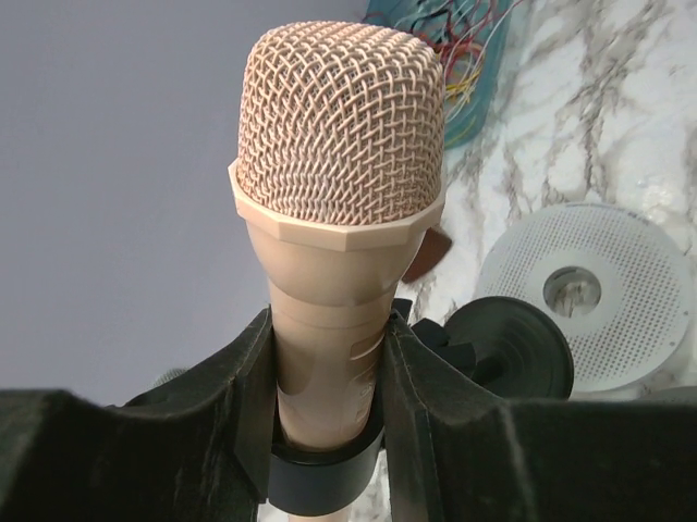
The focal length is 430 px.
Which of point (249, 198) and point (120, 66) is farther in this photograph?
point (120, 66)

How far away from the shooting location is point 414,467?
0.225 feet

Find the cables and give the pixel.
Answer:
[461, 49]

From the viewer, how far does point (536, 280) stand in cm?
46.1

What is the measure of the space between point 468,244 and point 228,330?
394 mm

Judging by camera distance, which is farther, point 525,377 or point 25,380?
point 25,380

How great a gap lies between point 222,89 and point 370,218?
22.60 inches

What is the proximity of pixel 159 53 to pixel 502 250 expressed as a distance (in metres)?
0.47

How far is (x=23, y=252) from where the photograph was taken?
1.490ft

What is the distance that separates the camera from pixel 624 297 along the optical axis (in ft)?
1.34

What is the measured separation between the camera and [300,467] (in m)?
0.13

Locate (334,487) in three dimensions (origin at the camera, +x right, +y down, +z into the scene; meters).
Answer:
(-0.006, 0.075, 0.143)

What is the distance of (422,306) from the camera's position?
60.5cm

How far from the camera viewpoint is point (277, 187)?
0.253 feet

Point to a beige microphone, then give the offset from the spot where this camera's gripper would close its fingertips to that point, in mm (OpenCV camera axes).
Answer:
[340, 163], offset (4, -36, -75)

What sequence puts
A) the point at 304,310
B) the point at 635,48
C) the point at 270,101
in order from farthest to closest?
the point at 635,48, the point at 304,310, the point at 270,101

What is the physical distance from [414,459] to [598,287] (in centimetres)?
45.1

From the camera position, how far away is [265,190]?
7.9 centimetres

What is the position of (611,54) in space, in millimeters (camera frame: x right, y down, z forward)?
(337, -274, 546)
